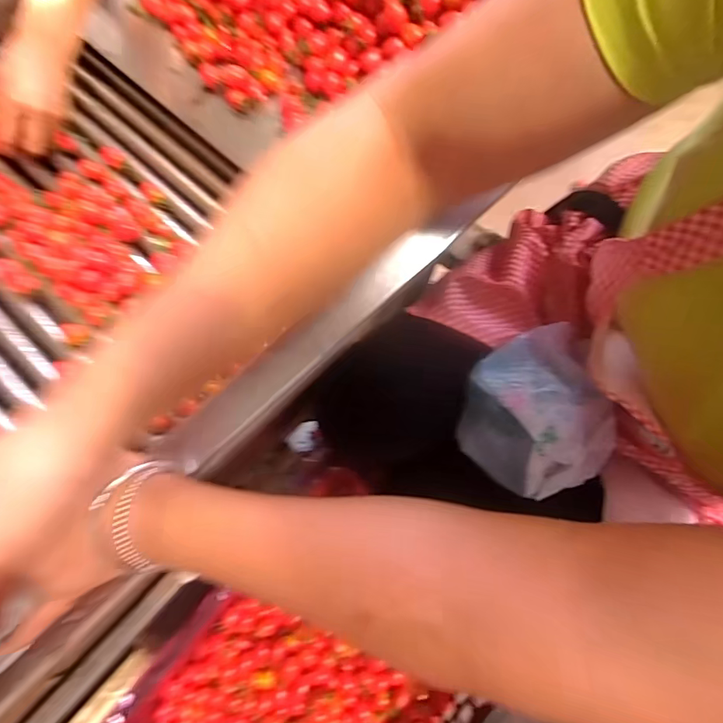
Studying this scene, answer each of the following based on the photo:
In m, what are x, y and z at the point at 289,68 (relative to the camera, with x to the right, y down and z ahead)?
(-0.092, -0.373, 0.566)

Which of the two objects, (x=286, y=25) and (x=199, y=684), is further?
(x=199, y=684)

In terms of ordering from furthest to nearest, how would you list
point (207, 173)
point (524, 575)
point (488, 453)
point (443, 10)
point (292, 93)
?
point (207, 173), point (292, 93), point (443, 10), point (488, 453), point (524, 575)

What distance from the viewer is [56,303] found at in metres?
0.519

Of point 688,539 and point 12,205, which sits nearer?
point 688,539

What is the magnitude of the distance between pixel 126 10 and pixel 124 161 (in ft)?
0.760

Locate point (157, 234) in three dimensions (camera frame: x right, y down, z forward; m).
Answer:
(-0.256, -0.159, 0.560)

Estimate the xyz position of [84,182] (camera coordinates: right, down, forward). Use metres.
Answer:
(-0.362, -0.233, 0.585)

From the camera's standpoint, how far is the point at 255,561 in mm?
230

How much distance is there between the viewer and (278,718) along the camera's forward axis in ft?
1.921

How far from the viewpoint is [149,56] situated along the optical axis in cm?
61.9

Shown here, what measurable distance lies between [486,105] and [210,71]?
0.513 metres

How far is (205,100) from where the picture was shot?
0.583m

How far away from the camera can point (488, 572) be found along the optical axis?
7.63 inches

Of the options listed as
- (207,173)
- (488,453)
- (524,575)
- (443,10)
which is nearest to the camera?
(524,575)

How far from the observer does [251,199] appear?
231mm

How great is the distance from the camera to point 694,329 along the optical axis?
24.6cm

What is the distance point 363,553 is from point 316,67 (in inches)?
22.31

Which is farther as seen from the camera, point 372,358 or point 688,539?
point 372,358

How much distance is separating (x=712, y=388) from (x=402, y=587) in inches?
8.10

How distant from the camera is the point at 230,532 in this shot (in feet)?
0.782

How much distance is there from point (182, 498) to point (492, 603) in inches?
6.96

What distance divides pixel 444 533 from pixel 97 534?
0.654 feet
